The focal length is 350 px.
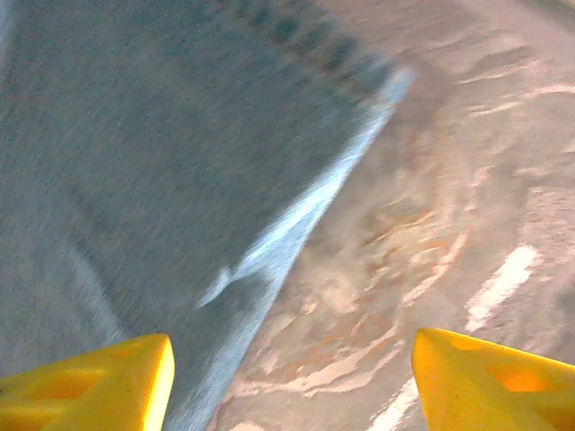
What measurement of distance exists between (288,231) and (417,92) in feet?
0.258

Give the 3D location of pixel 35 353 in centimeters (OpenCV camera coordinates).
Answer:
(-15.0, 8.2, 20.6)

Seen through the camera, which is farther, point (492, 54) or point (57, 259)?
point (57, 259)

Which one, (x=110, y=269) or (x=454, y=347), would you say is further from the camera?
(x=110, y=269)

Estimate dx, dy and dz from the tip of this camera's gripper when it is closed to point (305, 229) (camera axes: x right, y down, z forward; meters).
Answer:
(0.007, -0.029, 0.064)

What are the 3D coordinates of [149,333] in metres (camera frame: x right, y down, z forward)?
(-0.068, 0.058, 0.170)

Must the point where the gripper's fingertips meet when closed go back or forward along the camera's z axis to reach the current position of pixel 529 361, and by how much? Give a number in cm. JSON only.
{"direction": "back", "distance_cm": 2.2}

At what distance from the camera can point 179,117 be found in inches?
6.50

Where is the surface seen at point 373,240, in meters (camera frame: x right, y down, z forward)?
(0.038, 0.011, 0.156)

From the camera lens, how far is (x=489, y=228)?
14.6 cm

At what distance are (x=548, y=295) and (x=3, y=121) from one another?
27.7 centimetres

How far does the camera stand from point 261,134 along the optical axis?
15.3 centimetres

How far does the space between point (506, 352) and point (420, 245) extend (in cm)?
8.0

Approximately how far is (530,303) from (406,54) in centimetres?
11.7

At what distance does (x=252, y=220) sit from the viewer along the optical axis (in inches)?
6.04

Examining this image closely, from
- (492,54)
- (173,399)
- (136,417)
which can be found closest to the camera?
(136,417)

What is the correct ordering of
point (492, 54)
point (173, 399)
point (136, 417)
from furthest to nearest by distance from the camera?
point (173, 399) → point (492, 54) → point (136, 417)

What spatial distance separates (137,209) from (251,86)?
0.083 m

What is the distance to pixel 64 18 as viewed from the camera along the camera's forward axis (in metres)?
0.169

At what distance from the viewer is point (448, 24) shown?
0.450ft

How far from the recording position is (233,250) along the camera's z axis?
15.6 centimetres

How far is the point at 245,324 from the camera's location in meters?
0.163

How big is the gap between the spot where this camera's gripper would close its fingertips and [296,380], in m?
0.094

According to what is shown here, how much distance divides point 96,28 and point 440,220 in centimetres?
18.3

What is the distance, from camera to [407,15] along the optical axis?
0.139m

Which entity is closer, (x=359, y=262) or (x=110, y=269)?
(x=359, y=262)

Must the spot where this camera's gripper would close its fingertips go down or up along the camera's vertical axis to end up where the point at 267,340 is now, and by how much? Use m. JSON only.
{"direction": "down", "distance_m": 0.027}
